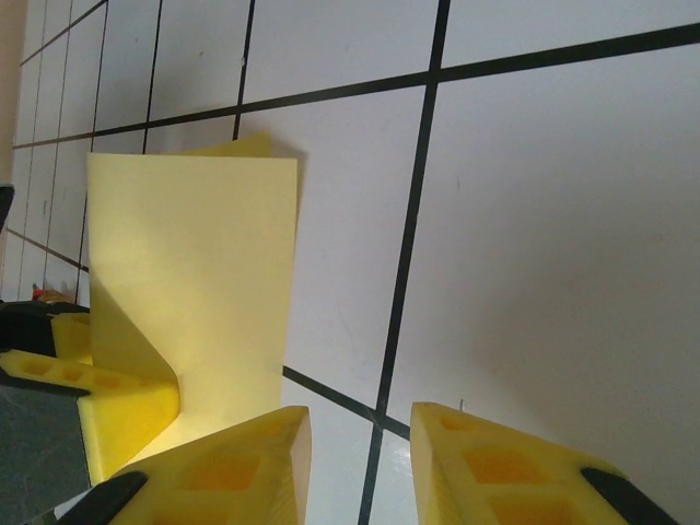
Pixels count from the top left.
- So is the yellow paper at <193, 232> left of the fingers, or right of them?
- left
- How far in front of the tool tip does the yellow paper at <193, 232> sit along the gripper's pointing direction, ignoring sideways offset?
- 0.085 meters
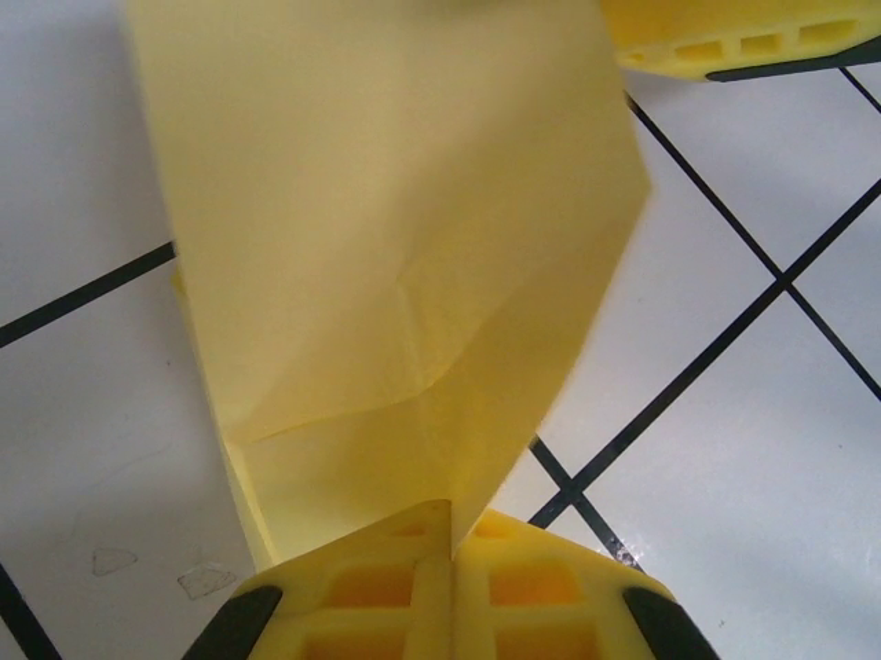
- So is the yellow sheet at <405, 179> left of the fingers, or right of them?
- left
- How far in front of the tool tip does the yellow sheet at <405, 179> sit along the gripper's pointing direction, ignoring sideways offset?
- 0.075 meters
